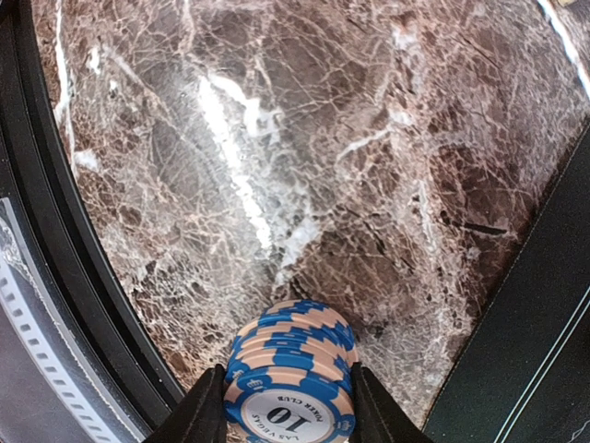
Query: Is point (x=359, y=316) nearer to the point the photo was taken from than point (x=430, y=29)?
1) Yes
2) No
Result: 2
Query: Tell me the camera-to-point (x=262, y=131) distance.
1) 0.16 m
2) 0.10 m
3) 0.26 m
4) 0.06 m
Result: 2
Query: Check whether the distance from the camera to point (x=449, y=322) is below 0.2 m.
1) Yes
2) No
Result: 1
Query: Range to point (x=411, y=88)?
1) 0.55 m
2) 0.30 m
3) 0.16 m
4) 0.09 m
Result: 4
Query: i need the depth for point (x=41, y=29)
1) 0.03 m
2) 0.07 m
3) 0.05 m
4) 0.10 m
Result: 4
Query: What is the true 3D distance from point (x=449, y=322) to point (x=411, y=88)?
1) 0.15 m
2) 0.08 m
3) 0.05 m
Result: 2
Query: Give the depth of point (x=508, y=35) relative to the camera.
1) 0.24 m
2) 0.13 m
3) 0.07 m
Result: 3
